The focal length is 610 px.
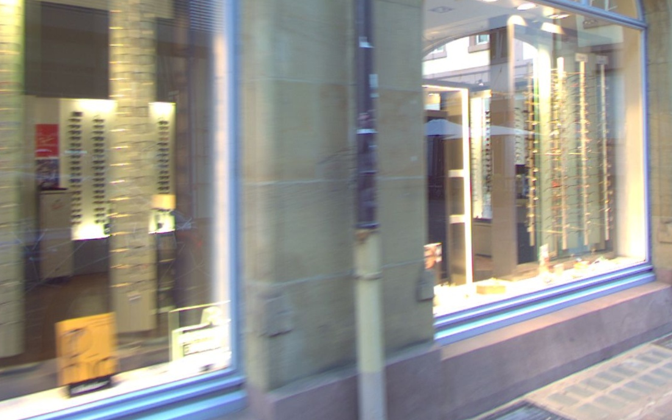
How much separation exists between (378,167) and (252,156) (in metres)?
0.63

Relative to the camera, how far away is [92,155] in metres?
7.97

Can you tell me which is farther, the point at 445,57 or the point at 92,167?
the point at 445,57

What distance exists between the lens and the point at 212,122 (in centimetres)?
297

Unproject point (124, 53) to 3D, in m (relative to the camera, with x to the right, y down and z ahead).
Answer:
(-0.99, -0.70, 2.75)

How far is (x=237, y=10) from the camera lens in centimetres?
274

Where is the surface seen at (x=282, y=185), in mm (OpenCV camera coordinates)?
(-244, -108, 2704)

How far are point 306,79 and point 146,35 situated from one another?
2.69ft

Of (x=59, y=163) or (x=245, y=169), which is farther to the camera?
(x=59, y=163)

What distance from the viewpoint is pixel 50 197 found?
7.17 meters

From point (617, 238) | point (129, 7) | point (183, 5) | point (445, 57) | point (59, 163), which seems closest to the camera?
point (129, 7)

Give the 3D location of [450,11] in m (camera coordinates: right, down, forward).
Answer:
(1.36, -2.27, 7.05)

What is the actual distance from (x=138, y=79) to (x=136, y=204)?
0.59 m

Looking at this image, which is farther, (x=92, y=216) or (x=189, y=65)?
(x=92, y=216)

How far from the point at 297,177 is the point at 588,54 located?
359cm

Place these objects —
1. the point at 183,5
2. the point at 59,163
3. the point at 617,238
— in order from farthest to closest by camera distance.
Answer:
1. the point at 59,163
2. the point at 617,238
3. the point at 183,5

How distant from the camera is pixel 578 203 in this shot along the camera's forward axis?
17.6ft

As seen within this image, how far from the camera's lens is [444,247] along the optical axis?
32.0ft

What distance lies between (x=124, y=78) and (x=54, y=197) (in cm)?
513

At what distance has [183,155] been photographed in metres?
2.96

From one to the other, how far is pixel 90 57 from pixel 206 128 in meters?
5.64

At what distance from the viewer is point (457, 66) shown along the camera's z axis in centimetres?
2417

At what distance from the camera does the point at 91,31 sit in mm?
7624
